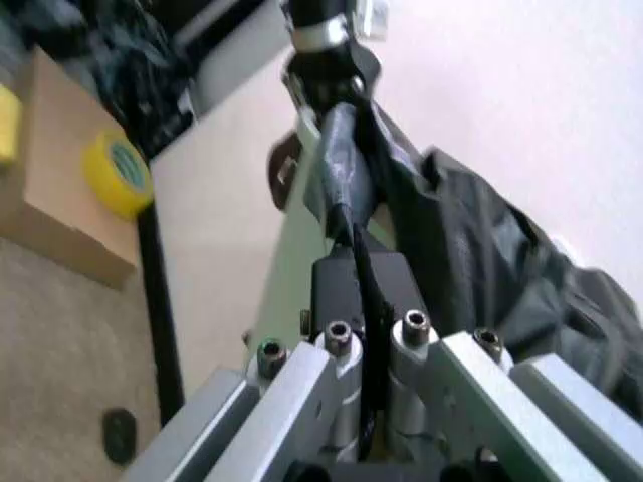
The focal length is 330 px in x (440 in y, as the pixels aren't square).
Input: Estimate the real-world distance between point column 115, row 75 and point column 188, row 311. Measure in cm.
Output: 54.6
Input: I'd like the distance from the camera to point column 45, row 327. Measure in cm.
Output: 44.8
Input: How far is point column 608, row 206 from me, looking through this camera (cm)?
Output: 44.2
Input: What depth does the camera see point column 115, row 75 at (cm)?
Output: 83.6
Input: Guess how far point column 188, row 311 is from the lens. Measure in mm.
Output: 623
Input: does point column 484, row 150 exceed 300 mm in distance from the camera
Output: yep
